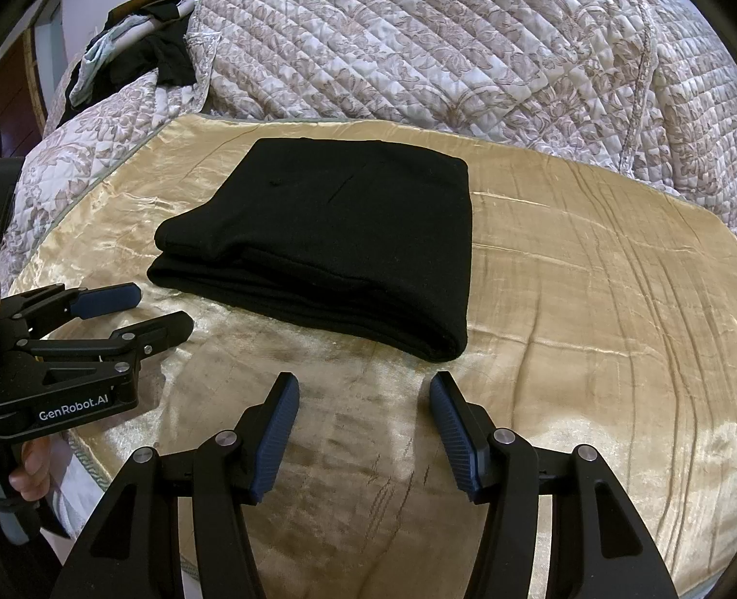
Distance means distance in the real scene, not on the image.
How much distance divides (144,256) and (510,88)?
0.470 meters

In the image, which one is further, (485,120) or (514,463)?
(485,120)

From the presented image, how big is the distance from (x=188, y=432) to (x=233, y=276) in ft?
0.265

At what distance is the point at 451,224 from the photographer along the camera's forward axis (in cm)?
15.6

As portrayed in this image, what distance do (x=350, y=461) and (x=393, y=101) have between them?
0.443 m

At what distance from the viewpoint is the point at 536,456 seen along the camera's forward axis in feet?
0.208

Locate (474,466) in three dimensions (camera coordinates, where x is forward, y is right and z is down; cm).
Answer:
(6.7, 2.8, 4.4)

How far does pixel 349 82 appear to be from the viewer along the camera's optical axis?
0.363 meters

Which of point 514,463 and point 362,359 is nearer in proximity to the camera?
point 514,463

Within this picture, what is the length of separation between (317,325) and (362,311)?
25 millimetres

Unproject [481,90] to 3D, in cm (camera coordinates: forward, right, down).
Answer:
(31.2, 15.5, -28.6)

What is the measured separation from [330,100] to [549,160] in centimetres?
33.3

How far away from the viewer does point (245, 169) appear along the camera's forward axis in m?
0.217

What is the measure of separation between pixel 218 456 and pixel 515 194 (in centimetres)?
26.7

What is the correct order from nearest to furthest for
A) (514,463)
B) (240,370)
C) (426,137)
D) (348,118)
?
(514,463)
(240,370)
(426,137)
(348,118)

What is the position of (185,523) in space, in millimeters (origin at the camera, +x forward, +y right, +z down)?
(75, -71, 88)

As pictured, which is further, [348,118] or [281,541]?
[348,118]

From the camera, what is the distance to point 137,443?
9.6 cm

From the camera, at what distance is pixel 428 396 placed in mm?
114

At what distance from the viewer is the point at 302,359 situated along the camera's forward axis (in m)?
0.129

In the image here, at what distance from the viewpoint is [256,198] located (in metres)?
0.176

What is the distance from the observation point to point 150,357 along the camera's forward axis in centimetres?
13.0

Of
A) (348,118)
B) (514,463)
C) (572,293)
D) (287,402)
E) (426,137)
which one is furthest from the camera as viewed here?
(348,118)
